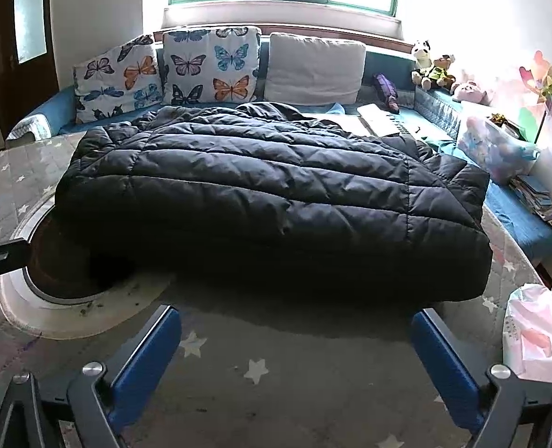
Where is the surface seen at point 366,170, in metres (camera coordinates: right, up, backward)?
(0.087, 0.051, -0.268)

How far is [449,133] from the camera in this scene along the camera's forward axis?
4.504 ft

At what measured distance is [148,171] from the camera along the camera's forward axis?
25.4 cm

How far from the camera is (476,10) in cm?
108.9

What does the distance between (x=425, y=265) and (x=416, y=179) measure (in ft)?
0.312

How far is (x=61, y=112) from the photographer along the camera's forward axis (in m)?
1.285

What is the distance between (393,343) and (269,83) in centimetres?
170.1

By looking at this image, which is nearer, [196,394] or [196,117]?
[196,394]

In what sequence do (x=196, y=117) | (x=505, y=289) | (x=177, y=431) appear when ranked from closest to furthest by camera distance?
(x=177, y=431) < (x=505, y=289) < (x=196, y=117)

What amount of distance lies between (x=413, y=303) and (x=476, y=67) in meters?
1.754

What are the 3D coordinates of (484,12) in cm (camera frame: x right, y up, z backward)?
(119.6, 126.2, -103.2)

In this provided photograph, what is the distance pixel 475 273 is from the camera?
0.208m

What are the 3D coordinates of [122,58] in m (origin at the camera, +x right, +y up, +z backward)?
(-0.972, 1.021, -1.418)

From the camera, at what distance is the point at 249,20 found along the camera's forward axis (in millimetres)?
1966

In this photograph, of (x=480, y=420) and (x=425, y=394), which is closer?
(x=480, y=420)

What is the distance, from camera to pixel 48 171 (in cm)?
44.1

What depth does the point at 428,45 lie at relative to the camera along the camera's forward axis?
1.588m

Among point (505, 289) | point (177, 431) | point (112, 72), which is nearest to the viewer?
point (177, 431)

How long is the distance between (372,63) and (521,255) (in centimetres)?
172.9

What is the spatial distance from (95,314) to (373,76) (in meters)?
1.953

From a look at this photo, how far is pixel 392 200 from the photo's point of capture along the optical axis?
239mm

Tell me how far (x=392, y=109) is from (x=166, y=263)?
173.9 centimetres

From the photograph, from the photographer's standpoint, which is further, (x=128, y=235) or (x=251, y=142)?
(x=251, y=142)
